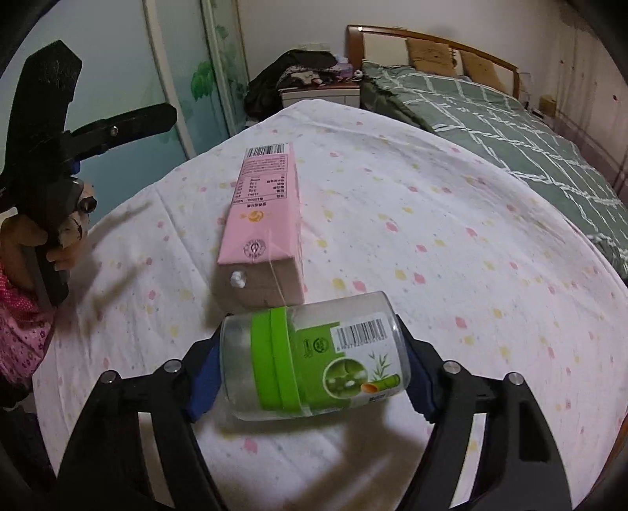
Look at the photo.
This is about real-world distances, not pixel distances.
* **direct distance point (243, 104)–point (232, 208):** 1954 mm
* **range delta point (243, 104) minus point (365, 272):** 1438 mm
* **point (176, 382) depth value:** 62 mm
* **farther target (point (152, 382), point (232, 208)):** point (232, 208)
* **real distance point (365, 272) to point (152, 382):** 139 mm
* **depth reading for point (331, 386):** 77 mm
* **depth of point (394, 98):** 1078 mm
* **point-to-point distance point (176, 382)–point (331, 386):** 53 mm
